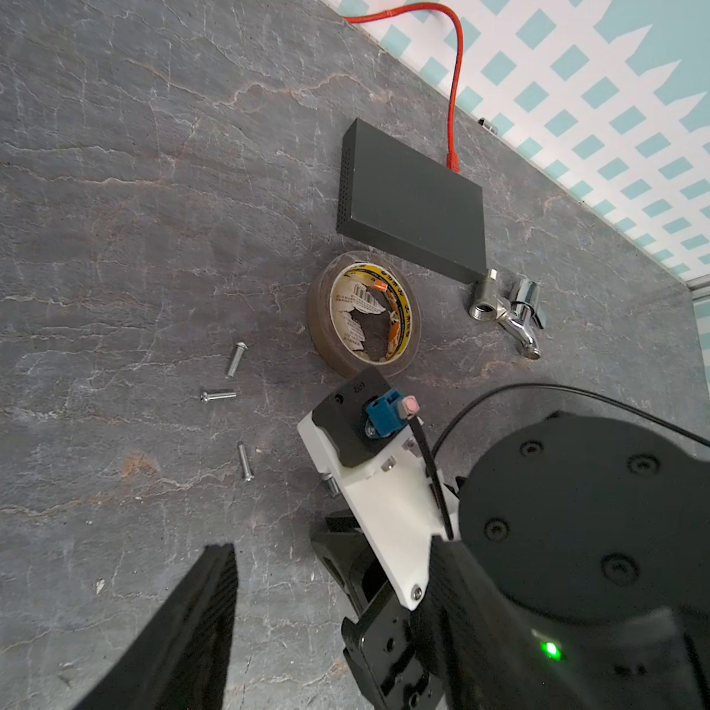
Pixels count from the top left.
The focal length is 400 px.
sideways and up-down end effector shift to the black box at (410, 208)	right by 0.077 m, then up by 0.029 m
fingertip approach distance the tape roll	0.247 m
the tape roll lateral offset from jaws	right by 0.031 m
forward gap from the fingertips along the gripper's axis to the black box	0.311 m
